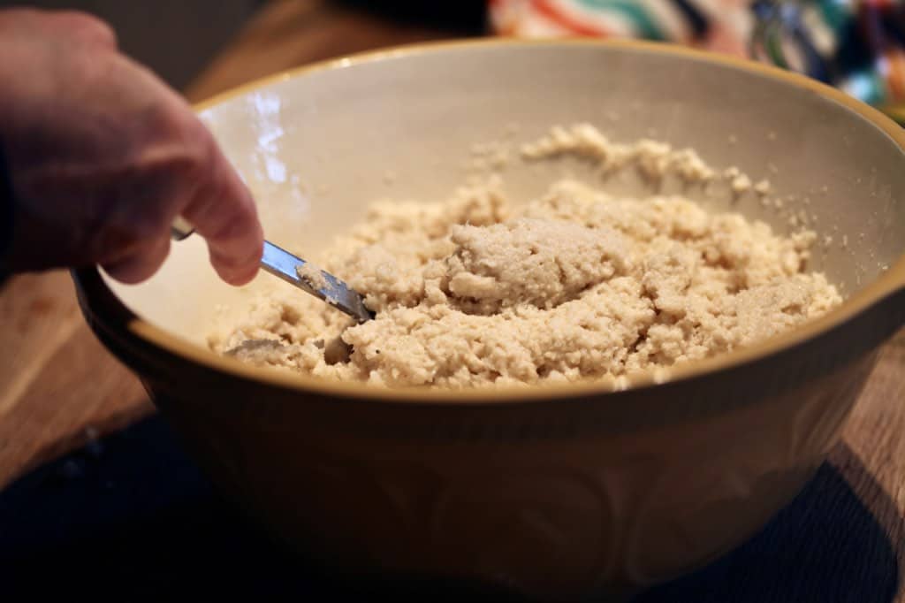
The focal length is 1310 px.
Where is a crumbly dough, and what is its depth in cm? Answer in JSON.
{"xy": [541, 288], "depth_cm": 46.4}
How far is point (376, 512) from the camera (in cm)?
37.2
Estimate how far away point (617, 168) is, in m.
0.563
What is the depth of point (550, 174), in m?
0.573
